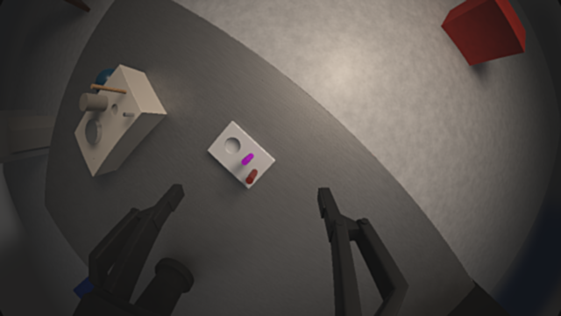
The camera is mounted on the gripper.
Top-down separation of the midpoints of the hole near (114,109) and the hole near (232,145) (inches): 7.5 inches
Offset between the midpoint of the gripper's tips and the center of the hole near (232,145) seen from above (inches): 2.0 inches
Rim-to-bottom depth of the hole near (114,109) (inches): 0.2 inches
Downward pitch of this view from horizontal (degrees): 81°
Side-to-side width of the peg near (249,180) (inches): 0.4 inches
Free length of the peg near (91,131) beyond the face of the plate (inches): 0.4 inches
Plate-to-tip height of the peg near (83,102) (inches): 1.7 inches
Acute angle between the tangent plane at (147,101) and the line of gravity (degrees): 0°
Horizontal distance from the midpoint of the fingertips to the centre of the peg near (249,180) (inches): 0.9 inches
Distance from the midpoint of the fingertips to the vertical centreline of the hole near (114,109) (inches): 9.5 inches
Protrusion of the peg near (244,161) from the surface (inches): 2.0 inches
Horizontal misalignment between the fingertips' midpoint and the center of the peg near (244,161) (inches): 0.8 inches
